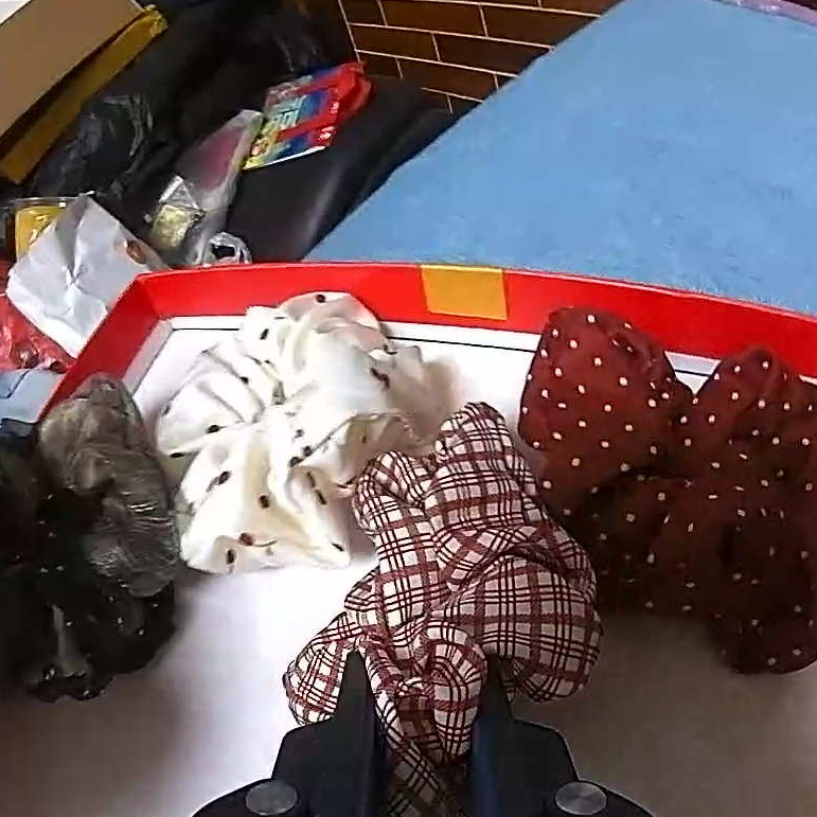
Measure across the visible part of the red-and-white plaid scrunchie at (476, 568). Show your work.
Actual span ~ 4.8 cm
Opposite edges: (344, 603), (580, 689)
Span in pixels = sqrt((580 - 344)**2 + (689 - 603)**2) = 251 px
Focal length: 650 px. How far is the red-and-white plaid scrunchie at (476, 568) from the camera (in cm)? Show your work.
Depth = focal length * actual span / span in pixels = 650 * 4.8 / 251 = 12.4 cm
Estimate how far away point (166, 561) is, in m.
0.148
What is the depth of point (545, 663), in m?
0.114
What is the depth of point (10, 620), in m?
0.121
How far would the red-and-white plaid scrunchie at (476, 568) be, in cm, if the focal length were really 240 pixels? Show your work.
Depth = focal length * actual span / span in pixels = 240 * 4.8 / 251 = 4.6 cm
